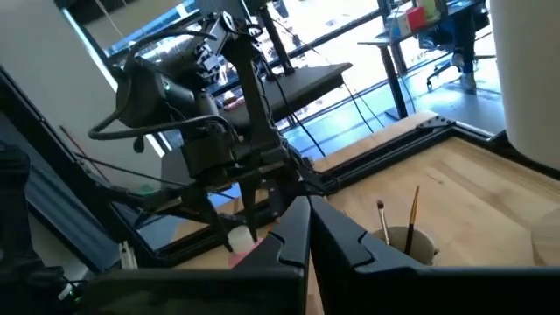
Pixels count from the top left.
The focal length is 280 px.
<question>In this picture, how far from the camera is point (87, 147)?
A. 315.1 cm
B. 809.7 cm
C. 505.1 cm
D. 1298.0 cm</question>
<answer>A</answer>
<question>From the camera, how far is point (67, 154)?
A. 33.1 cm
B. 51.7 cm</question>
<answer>B</answer>
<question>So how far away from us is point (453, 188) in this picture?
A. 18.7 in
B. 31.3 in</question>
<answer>A</answer>
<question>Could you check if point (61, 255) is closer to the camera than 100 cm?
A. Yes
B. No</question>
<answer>B</answer>
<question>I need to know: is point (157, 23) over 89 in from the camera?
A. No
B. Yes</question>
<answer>B</answer>
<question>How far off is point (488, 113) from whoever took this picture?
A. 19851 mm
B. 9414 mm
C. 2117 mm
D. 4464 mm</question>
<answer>C</answer>
